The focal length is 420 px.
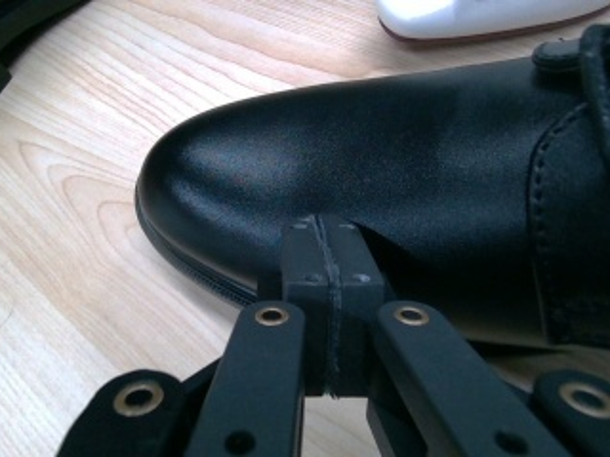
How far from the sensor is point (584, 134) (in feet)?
0.275

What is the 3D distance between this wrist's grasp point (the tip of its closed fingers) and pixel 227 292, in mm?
43

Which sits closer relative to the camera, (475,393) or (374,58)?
(475,393)

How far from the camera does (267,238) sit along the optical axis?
0.114m

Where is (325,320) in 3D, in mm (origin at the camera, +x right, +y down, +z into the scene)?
(4, 18, 81)

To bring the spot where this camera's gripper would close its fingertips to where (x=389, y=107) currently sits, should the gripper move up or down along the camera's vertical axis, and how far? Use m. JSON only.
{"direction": "up", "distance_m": 0.040}

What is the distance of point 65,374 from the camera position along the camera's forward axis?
0.163 metres

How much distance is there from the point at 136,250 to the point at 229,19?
139 millimetres

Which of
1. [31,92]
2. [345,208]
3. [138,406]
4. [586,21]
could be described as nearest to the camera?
[138,406]

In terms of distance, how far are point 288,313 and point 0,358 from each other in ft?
0.549

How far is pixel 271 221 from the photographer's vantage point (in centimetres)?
11.4

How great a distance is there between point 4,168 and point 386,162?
218mm

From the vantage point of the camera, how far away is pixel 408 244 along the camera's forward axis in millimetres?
96

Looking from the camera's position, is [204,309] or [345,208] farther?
[204,309]

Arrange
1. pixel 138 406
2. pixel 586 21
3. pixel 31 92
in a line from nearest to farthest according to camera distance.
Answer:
pixel 138 406 → pixel 586 21 → pixel 31 92

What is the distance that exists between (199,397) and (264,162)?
7.3cm

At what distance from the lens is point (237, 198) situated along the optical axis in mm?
122

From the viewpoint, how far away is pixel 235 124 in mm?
138

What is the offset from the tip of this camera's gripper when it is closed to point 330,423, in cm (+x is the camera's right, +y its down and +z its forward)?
(0.6, 5.8, 2.7)

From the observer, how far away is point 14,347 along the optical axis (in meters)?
0.172

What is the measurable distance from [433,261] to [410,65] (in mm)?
128

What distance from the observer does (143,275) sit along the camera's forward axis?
17.5cm

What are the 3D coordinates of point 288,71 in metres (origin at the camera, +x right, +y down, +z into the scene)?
(-0.008, -0.078, 0.205)

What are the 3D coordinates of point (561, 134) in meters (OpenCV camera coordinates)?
(0.052, -0.019, 0.086)

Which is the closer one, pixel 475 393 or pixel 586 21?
pixel 475 393

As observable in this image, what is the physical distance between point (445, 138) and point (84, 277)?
161 millimetres

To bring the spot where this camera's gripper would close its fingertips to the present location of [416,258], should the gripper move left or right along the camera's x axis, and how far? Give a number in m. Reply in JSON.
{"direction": "right", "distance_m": 0.023}
